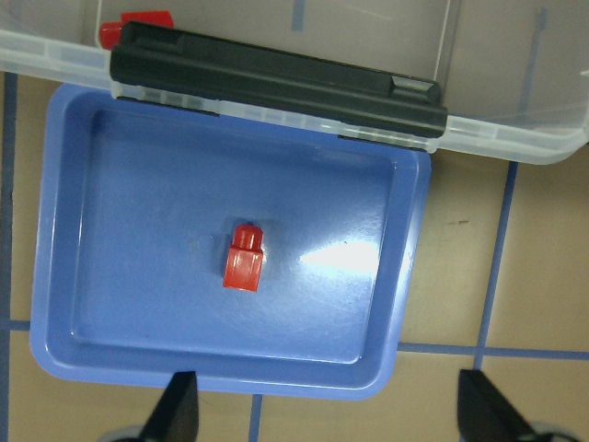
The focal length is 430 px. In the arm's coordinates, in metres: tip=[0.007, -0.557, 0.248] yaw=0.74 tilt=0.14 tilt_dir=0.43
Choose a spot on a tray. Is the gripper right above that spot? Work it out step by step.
Tray: at (55, 231)
Spot straight below the gripper: (274, 244)
Gap right in the picture ≈ -0.186 m
Gap up in the picture ≈ 0.023 m
Picture right, in the arm's axes = (cos(yaw), sin(yaw)) = (cos(0.74), sin(0.74)) = (0.738, 0.674)
Picture up, in the arm's axes = (-sin(yaw), cos(yaw)) = (-0.674, 0.738)
Move = gap right · picture right + gap up · picture up = -0.186 · (0.738, 0.674) + 0.023 · (-0.674, 0.738) = (-0.153, -0.108) m
Goal = tip + move = (0.007, -0.557) + (-0.153, -0.108) = (-0.146, -0.665) m
Distance to move = √((-0.153)² + (-0.108)²) = 0.187 m
Lined up (within 0.02 m)? 0.187 ≥ 0.02, so no
